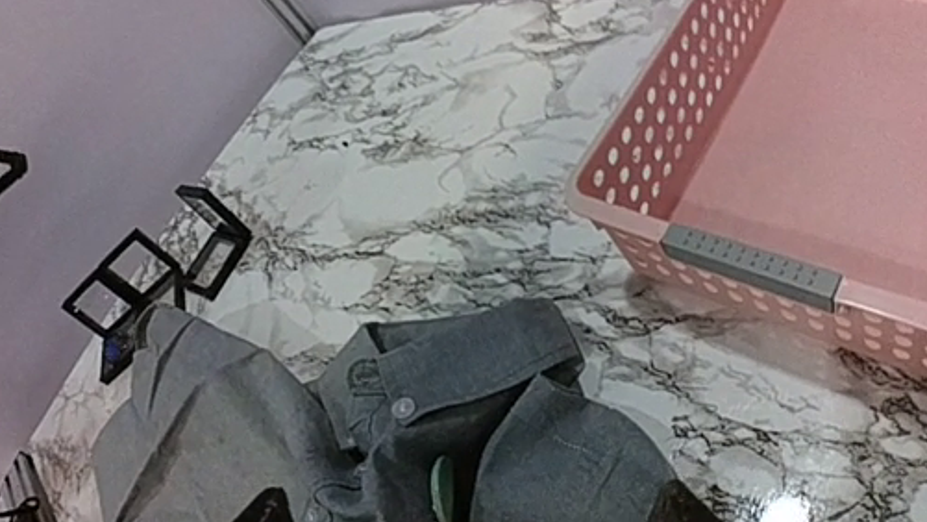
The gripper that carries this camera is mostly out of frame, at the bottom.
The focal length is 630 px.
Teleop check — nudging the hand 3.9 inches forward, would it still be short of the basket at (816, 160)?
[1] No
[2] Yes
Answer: [2]
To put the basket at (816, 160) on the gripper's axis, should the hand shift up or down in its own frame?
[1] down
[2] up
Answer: [1]
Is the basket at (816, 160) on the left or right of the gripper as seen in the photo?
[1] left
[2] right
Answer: [2]
